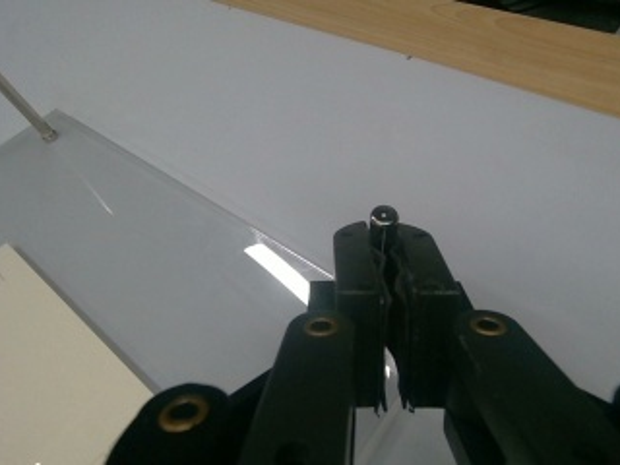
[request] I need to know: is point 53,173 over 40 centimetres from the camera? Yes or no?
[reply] No.
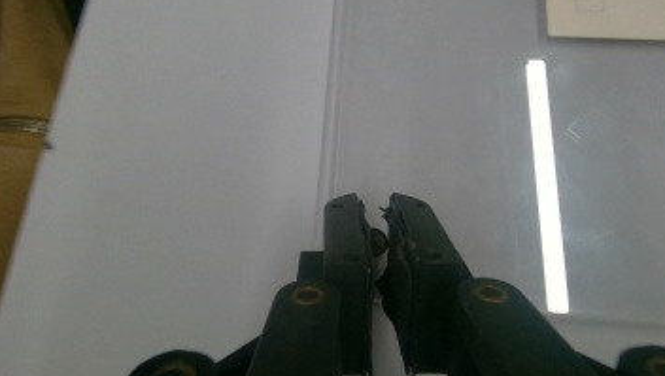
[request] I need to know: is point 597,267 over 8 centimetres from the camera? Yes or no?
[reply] Yes.
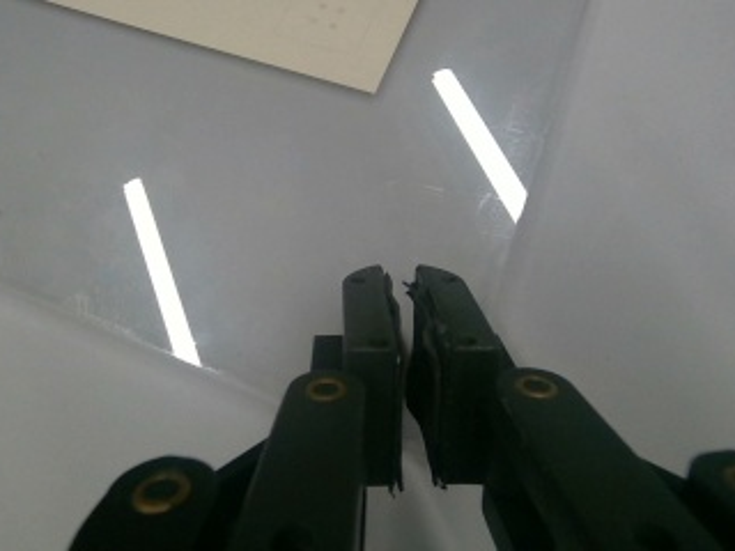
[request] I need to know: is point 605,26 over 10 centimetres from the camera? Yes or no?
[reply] Yes.
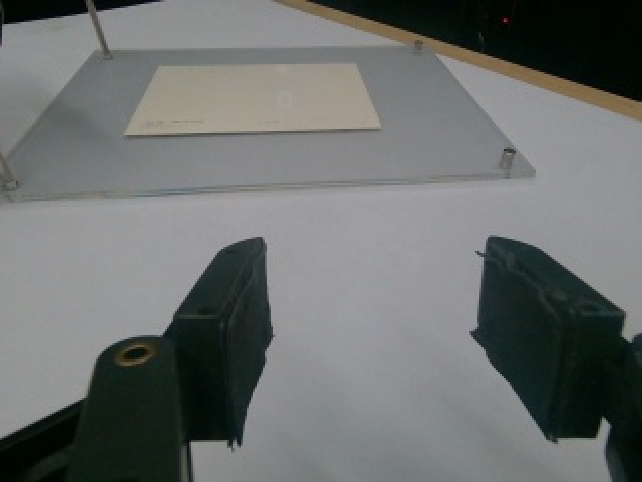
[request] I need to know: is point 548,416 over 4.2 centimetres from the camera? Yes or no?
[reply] Yes.
